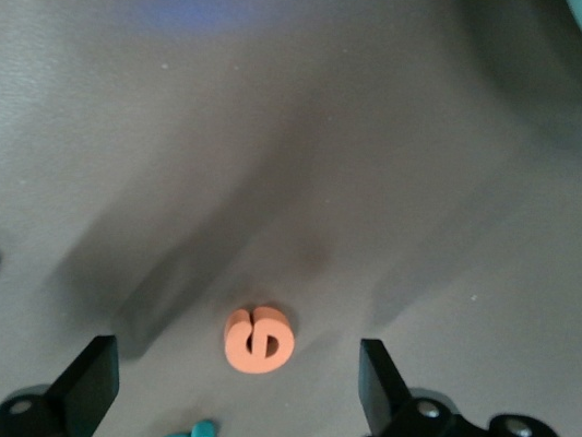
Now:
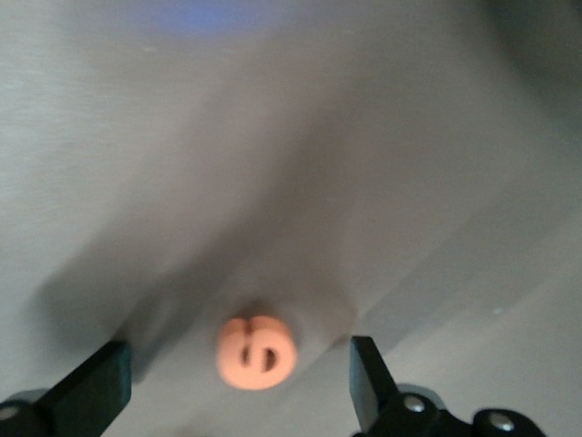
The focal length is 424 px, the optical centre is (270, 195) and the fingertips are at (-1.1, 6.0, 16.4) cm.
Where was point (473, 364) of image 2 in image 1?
[452, 345]
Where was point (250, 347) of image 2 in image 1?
[253, 335]
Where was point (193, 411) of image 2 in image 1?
[199, 393]
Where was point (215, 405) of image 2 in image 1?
[220, 387]
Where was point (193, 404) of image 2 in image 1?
[200, 388]
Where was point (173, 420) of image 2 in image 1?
[179, 401]
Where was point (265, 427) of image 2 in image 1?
[267, 407]
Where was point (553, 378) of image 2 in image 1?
[521, 356]
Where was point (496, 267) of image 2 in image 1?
[473, 258]
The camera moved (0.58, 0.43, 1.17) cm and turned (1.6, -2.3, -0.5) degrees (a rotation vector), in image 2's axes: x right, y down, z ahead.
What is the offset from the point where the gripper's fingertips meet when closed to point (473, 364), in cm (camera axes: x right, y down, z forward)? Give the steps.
Same point in image 1: (452, 345)
Lens distortion: small
Corrected for the turn = (452, 345) rotated by (-1.6, 2.3, 0.5) degrees = (473, 363)
Shift in y = 363 - 364 = -1 px, too small to triangulate
Depth by eye: about 15.9 cm
Right of the camera = (x - centre x) * depth / focal length = (473 - 270) * 15.9 / 424 = 7.6 cm
Down from the camera = (y - centre y) * depth / focal length = (364 - 195) * 15.9 / 424 = 6.3 cm
Offset = (right, down, depth) - fingertips = (7.6, 6.3, 15.9) - (-1.1, 6.0, 16.4) = (8.7, 0.3, -0.5) cm
If I closed now, would that point be between the fingertips? no
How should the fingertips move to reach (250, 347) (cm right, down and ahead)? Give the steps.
Same point in image 1: (253, 335)
Lens distortion: small
Corrected for the turn = (253, 335) rotated by (-1.6, 2.3, 0.5) degrees = (269, 348)
Shift in x = 269 - 250 = 19 px
Pixels from centre = 269 - 270 = -1 px
Depth = (focal length * move right - pixels from centre * move ahead) / shift = (424 * 0.58 - (-1) * 1.17) / 19 = (245.92 - (-1.17)) / 19 = 247.09 / 19 = 13.0 cm
Right of the camera = (x - centre x) * depth / focal length = (250 - 270) * 13.0 / 424 = -0.6 cm
Down from the camera = (y - centre y) * depth / focal length = (347 - 195) * 13.0 / 424 = 4.7 cm
Offset = (right, down, depth) - fingertips = (-0.6, 4.7, 13.0) - (-1.1, 6.0, 16.4) = (0.5, -1.3, -3.4) cm
If I closed now, would that point be between the fingertips? maybe
